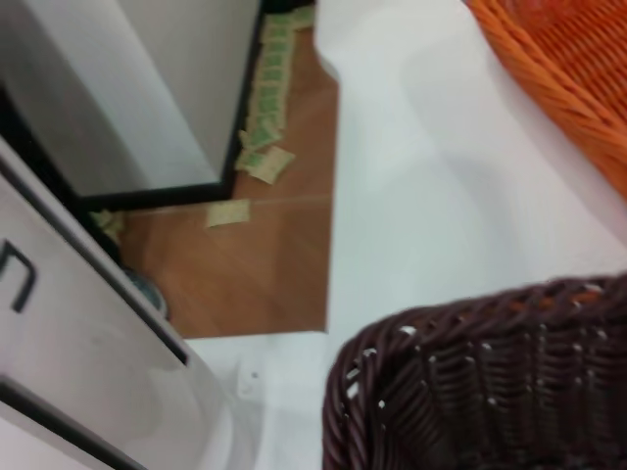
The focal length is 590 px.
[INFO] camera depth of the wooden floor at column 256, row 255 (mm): 1275
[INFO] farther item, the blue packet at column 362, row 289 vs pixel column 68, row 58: no blue packet visible
